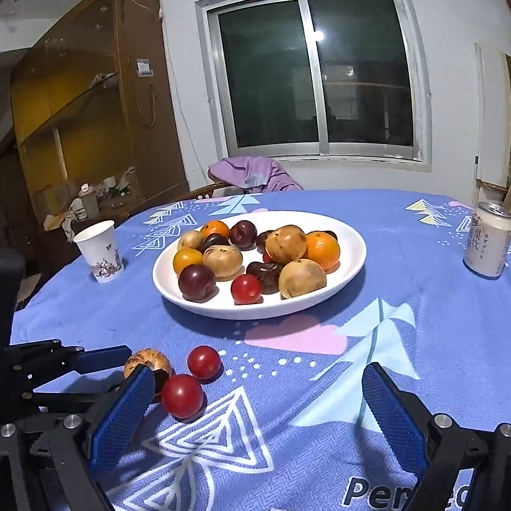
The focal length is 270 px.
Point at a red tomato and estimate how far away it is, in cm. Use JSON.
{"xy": [244, 287], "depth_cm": 24.9}
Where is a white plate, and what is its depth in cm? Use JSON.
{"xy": [232, 311], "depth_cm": 21.8}
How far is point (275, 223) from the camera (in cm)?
41.0
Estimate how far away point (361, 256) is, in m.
0.265
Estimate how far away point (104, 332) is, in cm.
27.2
